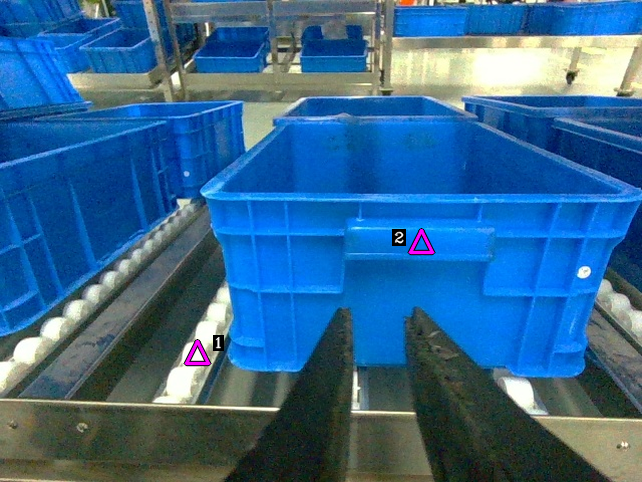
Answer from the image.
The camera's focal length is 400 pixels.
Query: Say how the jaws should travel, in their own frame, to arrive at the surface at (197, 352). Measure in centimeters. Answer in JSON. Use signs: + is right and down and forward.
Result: {"right_cm": -14.1, "down_cm": 21.1, "forward_cm": 20.3}
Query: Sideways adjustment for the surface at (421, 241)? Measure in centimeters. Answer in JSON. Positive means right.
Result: {"right_cm": 5.1}
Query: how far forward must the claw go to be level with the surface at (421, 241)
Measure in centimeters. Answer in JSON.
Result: {"estimate_cm": 16.3}
